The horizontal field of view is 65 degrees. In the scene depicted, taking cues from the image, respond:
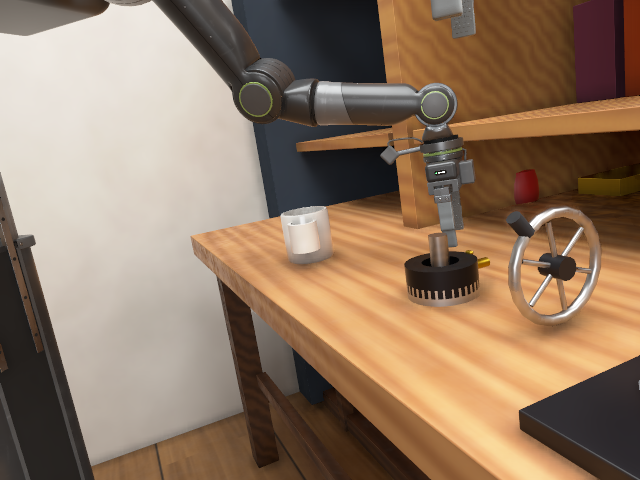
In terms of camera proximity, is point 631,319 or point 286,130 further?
point 286,130

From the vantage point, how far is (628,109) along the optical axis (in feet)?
2.075

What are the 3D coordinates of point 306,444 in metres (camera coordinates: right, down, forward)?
(-0.031, 0.473, 1.156)

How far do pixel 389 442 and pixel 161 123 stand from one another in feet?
4.134

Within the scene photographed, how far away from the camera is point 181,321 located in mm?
1791

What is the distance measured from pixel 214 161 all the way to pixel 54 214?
0.539 m

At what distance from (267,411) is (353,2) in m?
1.392

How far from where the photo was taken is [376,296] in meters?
0.739

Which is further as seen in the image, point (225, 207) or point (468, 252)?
point (225, 207)

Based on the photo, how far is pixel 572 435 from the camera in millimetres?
348

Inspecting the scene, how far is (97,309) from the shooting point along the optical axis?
1.672m

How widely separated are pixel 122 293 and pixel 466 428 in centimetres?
151.7

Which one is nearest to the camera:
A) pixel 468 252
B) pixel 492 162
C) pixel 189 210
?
pixel 468 252

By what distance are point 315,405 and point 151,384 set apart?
1.992 feet

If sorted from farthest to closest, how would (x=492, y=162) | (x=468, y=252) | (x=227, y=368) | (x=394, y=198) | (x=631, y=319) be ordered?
(x=227, y=368) → (x=394, y=198) → (x=492, y=162) → (x=468, y=252) → (x=631, y=319)

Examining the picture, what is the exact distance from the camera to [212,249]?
49.60 inches

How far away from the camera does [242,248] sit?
121.7cm

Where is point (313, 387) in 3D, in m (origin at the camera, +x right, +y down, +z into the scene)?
(-0.024, 0.550, 1.862)

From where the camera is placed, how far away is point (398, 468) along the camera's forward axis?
140.3 centimetres

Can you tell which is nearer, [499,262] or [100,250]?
[499,262]

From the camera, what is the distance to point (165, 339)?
1777 mm

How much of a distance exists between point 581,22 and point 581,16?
1.3 cm

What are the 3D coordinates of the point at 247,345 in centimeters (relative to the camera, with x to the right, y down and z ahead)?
(-22.0, 32.0, 151.5)
